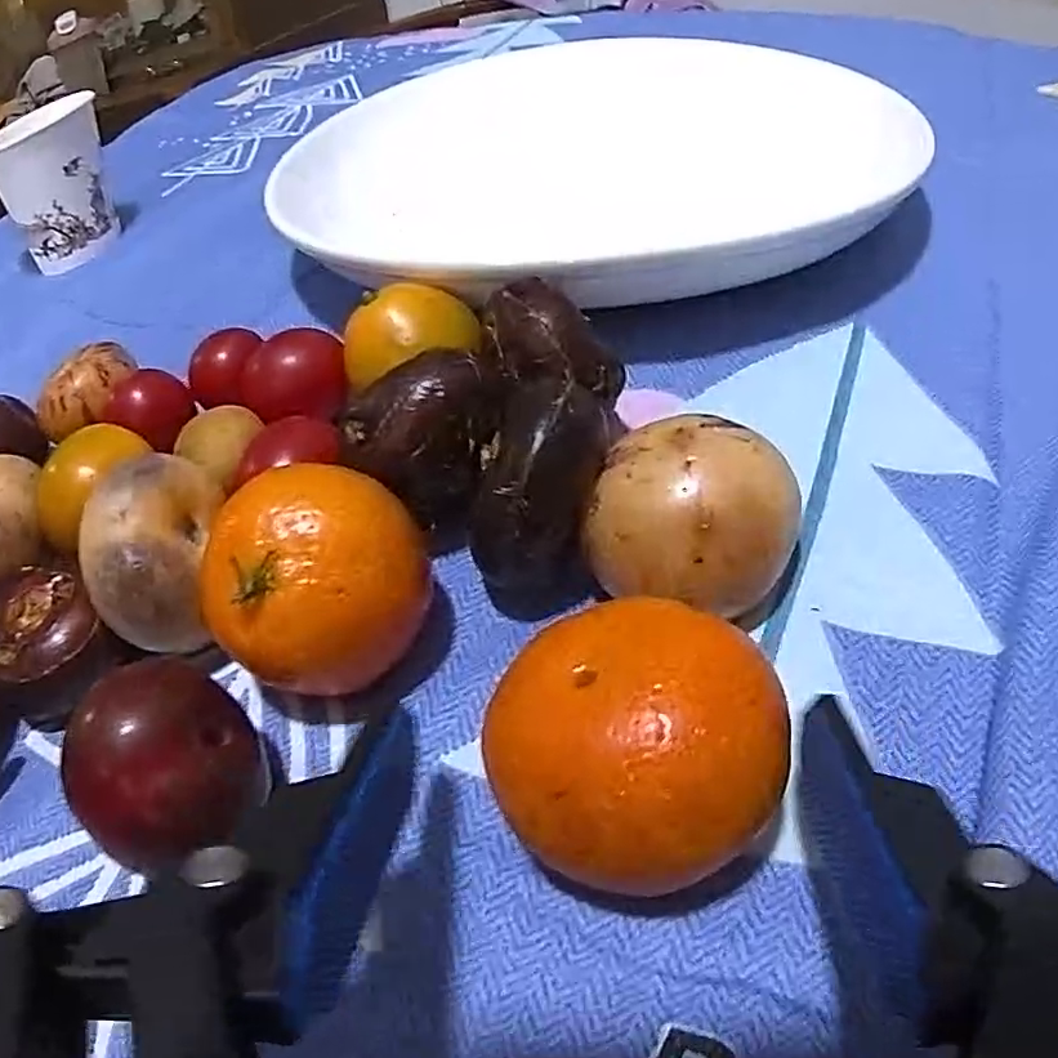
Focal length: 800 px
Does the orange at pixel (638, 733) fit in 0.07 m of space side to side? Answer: Yes
